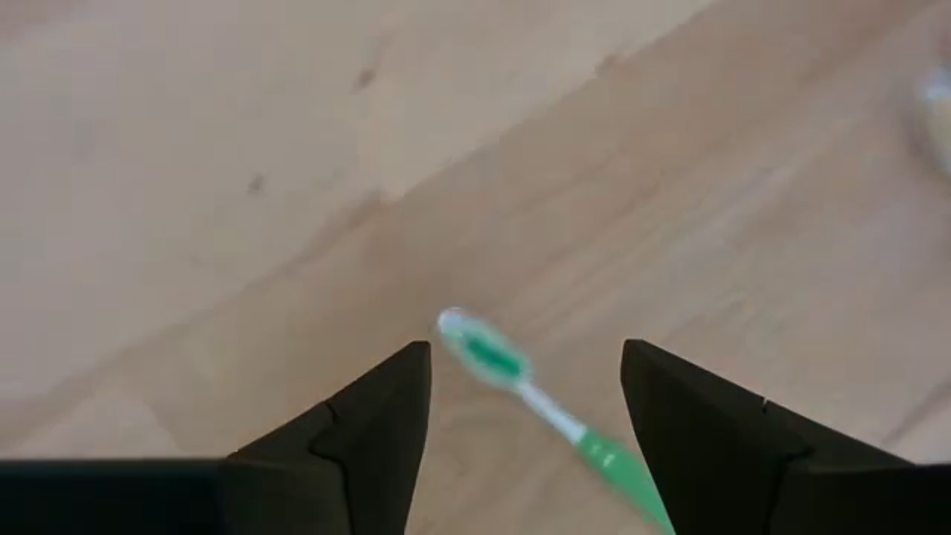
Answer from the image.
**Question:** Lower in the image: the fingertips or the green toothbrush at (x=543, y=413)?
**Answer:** the green toothbrush at (x=543, y=413)

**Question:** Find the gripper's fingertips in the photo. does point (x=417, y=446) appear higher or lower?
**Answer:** lower

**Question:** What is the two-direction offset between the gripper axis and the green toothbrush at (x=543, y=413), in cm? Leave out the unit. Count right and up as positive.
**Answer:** 1.2, -4.8

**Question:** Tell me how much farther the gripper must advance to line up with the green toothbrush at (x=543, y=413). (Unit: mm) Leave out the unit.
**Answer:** 44

